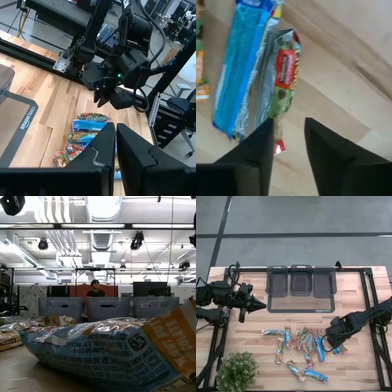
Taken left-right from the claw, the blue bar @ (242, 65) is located 3.7cm to the left.
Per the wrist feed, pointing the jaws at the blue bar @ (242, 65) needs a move up.
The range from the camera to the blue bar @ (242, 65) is 14.0cm.
